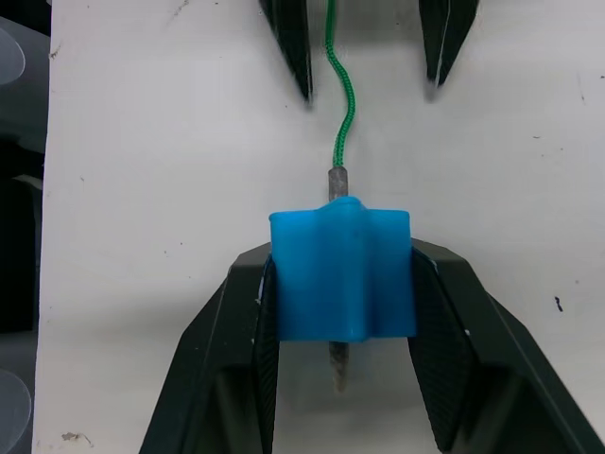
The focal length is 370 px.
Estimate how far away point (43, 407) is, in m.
0.093
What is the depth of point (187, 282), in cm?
10.1
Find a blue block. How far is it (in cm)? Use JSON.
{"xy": [341, 254], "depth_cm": 7.7}
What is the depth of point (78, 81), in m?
0.115
